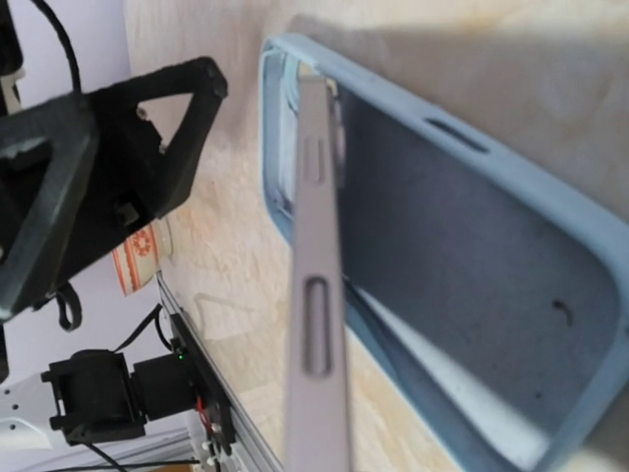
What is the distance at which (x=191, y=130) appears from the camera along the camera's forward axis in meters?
0.198

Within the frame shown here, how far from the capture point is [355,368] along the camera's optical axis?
187mm

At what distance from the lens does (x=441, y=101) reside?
11.5 centimetres

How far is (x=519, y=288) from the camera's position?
10.3 cm

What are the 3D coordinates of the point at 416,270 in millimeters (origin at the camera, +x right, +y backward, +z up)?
(29, -134, -9)

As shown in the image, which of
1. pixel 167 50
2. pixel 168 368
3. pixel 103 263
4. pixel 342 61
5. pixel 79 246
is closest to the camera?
pixel 342 61

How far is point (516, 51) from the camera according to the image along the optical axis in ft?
0.302

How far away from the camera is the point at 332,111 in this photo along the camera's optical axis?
4.67 inches

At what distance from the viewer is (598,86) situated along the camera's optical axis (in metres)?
0.078

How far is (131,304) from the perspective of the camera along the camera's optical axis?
0.714 metres

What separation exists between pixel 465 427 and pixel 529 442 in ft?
0.069

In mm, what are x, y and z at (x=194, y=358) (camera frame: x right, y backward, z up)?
(-114, -481, -120)

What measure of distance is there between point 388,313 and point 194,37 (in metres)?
0.226

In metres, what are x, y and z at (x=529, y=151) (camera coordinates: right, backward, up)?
(0.044, -0.095, 0.017)

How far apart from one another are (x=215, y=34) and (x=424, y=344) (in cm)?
19.8

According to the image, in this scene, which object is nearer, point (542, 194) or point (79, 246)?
point (542, 194)

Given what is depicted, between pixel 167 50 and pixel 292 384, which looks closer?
pixel 292 384

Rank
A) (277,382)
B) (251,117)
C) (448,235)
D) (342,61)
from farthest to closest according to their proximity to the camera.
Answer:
(277,382)
(251,117)
(342,61)
(448,235)

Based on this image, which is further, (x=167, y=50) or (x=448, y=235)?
(x=167, y=50)

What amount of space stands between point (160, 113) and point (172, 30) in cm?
11.1

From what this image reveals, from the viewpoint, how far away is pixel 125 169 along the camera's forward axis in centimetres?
22.6

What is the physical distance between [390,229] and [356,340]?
5.8 centimetres

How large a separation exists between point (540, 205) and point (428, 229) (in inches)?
1.65
